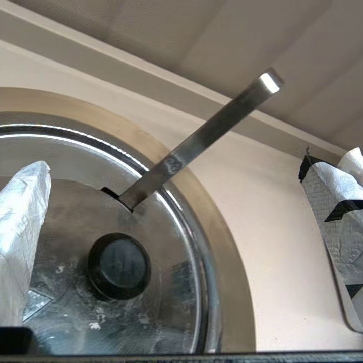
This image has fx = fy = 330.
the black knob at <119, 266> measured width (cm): 4
